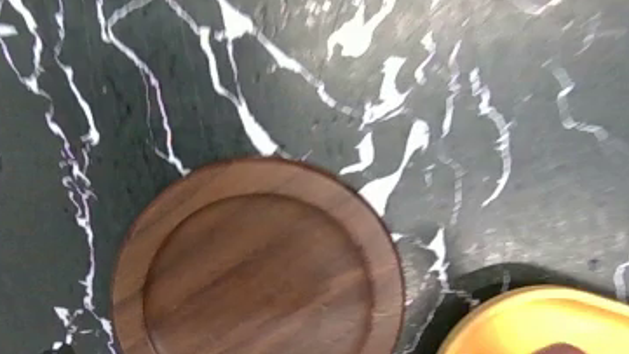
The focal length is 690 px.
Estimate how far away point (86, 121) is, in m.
0.20
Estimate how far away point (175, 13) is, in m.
0.19
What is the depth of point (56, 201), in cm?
20.3
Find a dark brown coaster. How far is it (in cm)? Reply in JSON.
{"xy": [258, 285], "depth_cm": 20.8}
